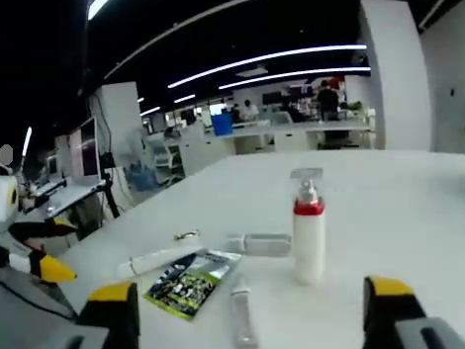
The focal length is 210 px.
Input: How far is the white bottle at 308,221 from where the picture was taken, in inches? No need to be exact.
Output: 9
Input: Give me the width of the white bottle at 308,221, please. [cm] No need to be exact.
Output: 4
